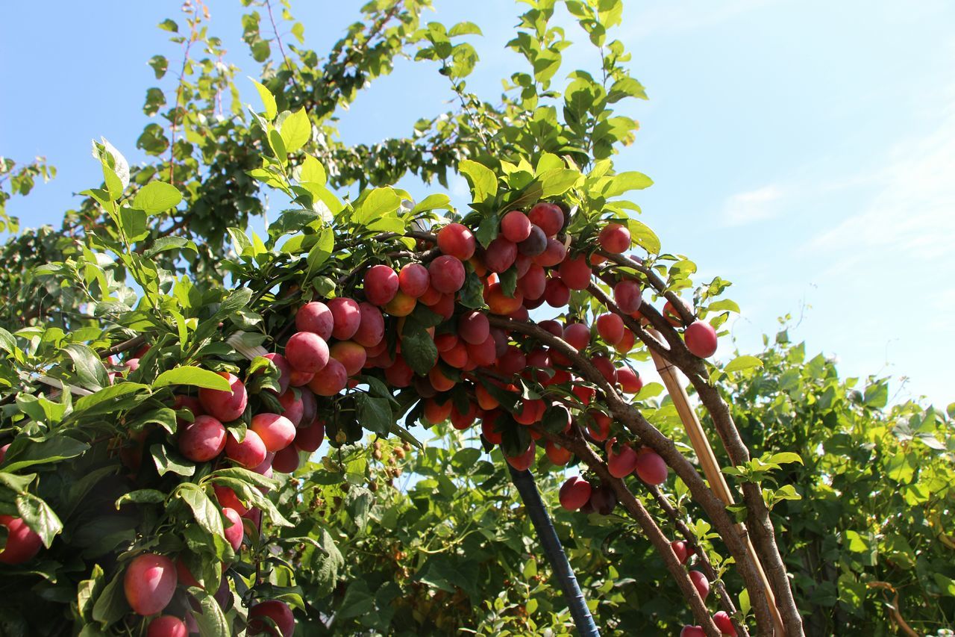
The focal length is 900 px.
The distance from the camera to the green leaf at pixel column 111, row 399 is 0.66 m.
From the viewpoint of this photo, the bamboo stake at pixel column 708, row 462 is 1.12 m away.
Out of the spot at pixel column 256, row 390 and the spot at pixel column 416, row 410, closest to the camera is the spot at pixel column 256, row 390.
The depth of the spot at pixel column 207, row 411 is 0.71 m.
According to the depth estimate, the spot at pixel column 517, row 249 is 0.94 m from the camera.
